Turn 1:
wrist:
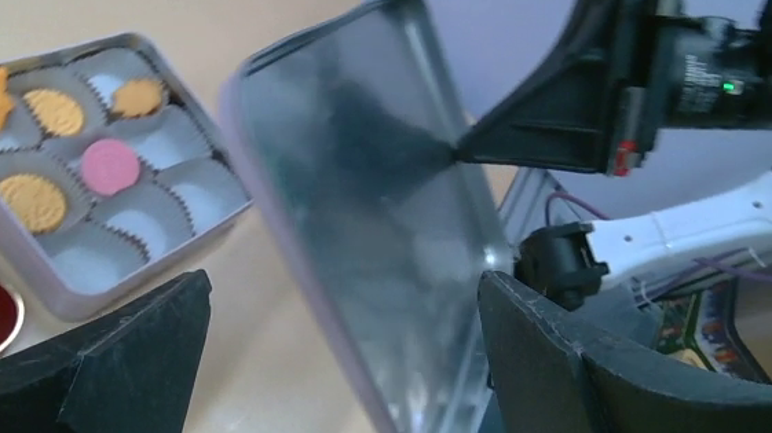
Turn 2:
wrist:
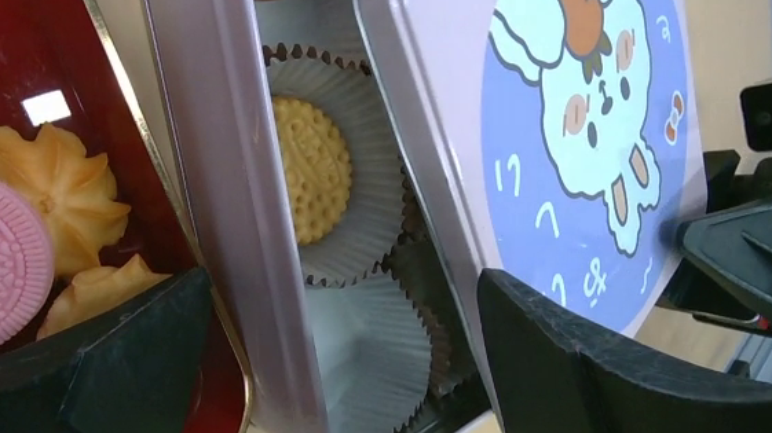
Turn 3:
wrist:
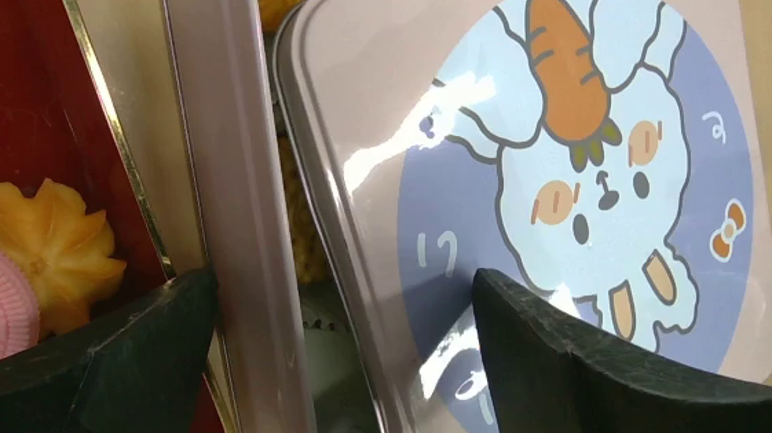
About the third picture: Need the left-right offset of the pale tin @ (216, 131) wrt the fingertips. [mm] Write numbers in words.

Left by thirty-three millimetres.

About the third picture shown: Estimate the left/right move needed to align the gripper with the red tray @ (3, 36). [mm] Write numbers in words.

Left by eighty-three millimetres.

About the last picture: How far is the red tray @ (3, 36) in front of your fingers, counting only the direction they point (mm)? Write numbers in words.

Thirty-seven millimetres.

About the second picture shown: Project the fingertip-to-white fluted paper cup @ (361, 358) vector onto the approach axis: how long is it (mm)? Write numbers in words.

Eight millimetres.

